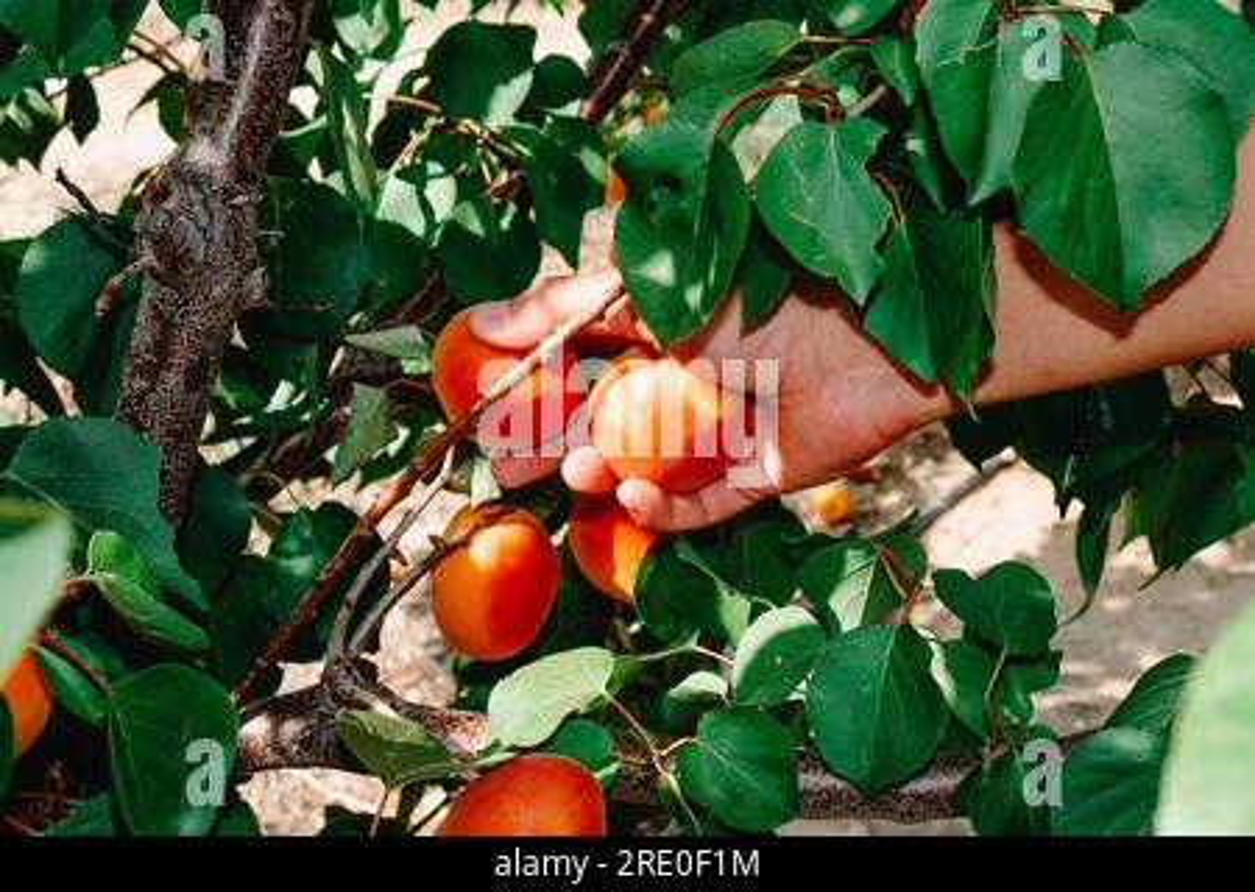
### So is the ripe apricot near <531, 801> further from the camera than 0.84 m, would you say? Reply YES or NO.
NO

### Give the depth of the thin twig near <411, 480> relative to the camera. Give it in metres. Roughly is fine.
0.77 m

### If I'm looking through this camera, how far away is the green leaf near <1125, 168> in metres? Roughly is fine.
0.62 m

